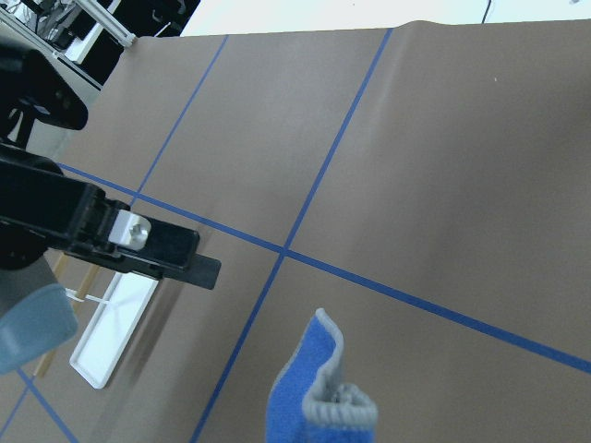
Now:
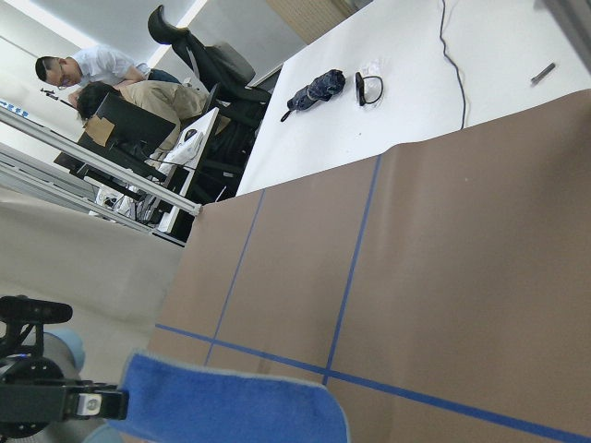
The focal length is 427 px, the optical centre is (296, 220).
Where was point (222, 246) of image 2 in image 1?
[159, 91]
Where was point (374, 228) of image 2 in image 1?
[369, 109]
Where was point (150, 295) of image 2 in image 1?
[45, 132]
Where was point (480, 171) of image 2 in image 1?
[514, 72]
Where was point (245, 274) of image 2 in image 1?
[188, 129]
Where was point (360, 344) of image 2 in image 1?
[330, 229]
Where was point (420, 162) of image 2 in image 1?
[442, 48]
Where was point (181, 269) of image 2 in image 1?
[98, 107]
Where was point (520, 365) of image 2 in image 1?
[516, 278]
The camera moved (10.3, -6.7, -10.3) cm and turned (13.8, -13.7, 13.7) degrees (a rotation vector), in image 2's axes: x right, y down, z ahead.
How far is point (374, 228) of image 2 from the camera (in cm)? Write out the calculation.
In image 1: (369, 109)
Lens distortion: small
Without the rotation = (369, 109) rotated by (-13.8, 13.7, -13.7) degrees = (457, 183)
Disparity in x = 457 - 374 = 83 px
Pixels from centre = 457 - 296 = 161 px
Depth = (focal length * move right - pixels from centre * move ahead) / disparity = (427 * 10.3 - 161 * (-10.3)) / 83 = (4398.1 - (-1658.3)) / 83 = 6056.4 / 83 = 73.0 cm
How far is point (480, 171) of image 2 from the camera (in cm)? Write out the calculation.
In image 1: (514, 72)
Lens distortion: small
Without the rotation = (514, 72) rotated by (-13.8, 13.7, -13.7) degrees = (604, 103)
Disparity in x = 604 - 480 = 124 px
Pixels from centre = 604 - 296 = 308 px
Depth = (focal length * move right - pixels from centre * move ahead) / disparity = (427 * 10.3 - 308 * (-10.3)) / 124 = (4398.1 - (-3172.4)) / 124 = 7570.5 / 124 = 61.1 cm
